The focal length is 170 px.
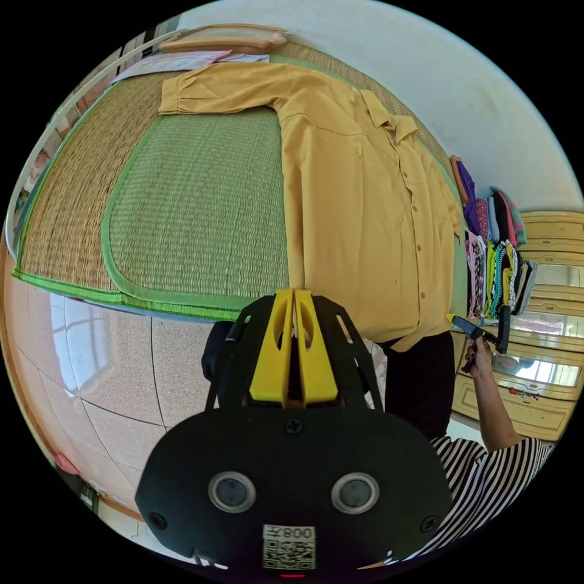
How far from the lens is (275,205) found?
0.242 meters

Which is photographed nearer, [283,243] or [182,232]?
[182,232]

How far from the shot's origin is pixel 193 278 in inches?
7.85

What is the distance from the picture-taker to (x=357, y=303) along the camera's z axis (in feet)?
0.986

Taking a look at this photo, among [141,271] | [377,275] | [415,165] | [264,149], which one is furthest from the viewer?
[415,165]

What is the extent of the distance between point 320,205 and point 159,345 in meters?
0.993

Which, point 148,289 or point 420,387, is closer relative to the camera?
point 148,289

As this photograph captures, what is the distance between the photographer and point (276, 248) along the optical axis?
244 millimetres

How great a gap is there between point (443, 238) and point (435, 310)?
278 millimetres

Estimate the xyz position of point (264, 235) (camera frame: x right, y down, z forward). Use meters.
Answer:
(-0.044, -0.091, 0.236)

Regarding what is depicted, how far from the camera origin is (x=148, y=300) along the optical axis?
0.178 metres

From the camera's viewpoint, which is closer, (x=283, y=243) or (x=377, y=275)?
(x=283, y=243)

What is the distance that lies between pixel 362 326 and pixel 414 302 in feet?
0.697

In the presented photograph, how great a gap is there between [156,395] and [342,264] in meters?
1.189

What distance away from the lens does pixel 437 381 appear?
43.4 cm

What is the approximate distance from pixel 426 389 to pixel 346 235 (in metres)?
0.583

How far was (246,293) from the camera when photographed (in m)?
0.225

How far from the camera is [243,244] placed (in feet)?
0.732

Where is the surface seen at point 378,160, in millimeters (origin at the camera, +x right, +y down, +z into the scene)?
(220, -360, 327)

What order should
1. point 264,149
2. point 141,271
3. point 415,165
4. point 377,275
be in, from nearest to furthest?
point 141,271 → point 264,149 → point 377,275 → point 415,165

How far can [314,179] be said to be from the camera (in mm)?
247

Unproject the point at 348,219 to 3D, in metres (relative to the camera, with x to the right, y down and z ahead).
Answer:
(0.101, -0.146, 0.290)

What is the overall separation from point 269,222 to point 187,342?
2.751ft
